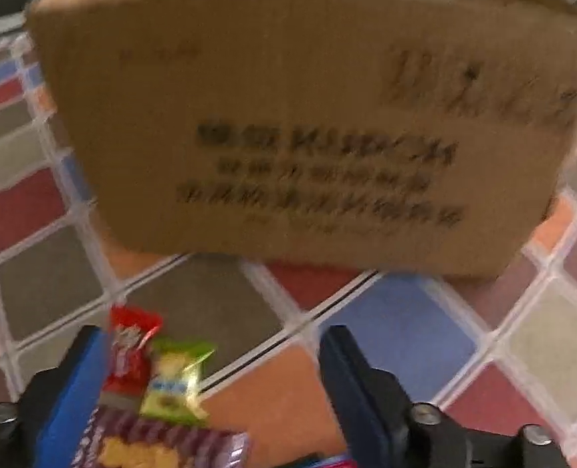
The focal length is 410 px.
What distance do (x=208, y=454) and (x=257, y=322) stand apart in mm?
73

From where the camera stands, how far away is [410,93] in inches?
5.20

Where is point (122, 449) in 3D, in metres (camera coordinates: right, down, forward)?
(-0.070, 0.098, 0.155)

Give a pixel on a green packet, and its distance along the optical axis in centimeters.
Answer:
(178, 378), 17.3 centimeters

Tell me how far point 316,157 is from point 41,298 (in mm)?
179

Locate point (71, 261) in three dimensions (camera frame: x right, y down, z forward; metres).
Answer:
(-0.132, 0.018, 0.229)

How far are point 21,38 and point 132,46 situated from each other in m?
0.556

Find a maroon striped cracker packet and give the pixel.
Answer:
(154, 461)

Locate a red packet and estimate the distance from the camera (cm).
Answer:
(131, 342), 18.2 cm

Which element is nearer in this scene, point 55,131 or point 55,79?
point 55,79

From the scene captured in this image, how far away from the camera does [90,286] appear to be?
0.218m

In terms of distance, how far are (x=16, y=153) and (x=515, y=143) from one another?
0.364 m

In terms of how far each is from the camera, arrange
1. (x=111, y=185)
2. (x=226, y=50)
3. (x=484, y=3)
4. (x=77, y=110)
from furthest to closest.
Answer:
1. (x=111, y=185)
2. (x=77, y=110)
3. (x=226, y=50)
4. (x=484, y=3)

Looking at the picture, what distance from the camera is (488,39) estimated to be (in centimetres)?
11.1

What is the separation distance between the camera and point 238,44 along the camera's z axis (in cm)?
12.5

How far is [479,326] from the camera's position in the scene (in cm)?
20.5

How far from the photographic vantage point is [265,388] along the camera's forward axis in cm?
18.6

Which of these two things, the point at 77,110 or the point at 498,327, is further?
the point at 498,327

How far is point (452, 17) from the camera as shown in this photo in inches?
4.27

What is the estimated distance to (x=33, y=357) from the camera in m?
0.187
